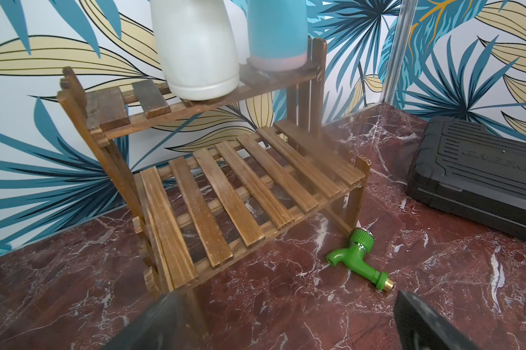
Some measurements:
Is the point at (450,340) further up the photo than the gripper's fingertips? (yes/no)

no

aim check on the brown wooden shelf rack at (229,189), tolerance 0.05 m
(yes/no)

no

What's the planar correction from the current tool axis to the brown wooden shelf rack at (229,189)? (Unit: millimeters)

left 82, down 79

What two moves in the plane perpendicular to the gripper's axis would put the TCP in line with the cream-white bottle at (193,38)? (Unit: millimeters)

left 88, up 95

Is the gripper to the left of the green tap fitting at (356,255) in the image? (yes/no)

yes

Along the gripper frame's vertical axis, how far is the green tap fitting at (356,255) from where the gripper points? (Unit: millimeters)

down 206

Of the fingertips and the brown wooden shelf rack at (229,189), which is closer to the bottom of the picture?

the fingertips

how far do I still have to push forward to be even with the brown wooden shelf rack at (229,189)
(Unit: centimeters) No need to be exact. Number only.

22

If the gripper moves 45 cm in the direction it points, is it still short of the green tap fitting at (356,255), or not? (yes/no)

no

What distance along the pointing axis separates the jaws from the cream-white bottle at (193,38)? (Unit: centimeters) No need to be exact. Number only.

19

